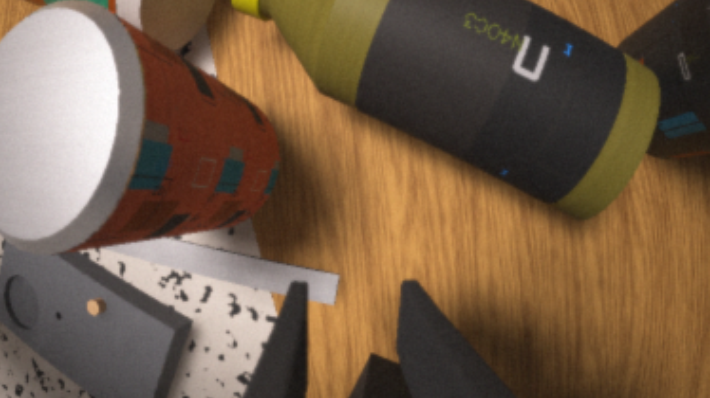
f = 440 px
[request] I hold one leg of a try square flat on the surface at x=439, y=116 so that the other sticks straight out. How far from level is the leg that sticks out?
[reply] 36°
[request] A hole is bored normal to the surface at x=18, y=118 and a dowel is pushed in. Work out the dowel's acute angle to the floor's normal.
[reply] 0°
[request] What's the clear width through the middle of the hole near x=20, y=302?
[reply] 3 centimeters
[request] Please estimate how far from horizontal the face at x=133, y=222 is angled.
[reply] 90°
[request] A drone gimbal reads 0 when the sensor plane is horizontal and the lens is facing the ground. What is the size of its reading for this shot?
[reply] 5°
